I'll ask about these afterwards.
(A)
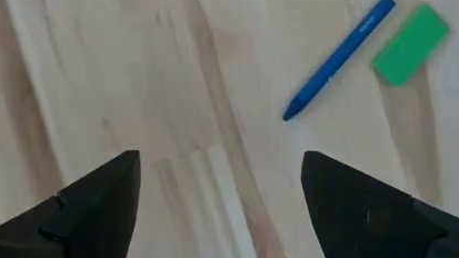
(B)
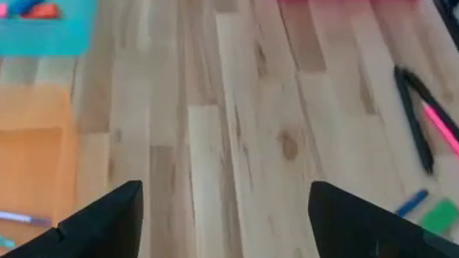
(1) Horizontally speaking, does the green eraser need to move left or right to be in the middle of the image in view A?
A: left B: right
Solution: A
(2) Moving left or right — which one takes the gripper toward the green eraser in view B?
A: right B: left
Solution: A
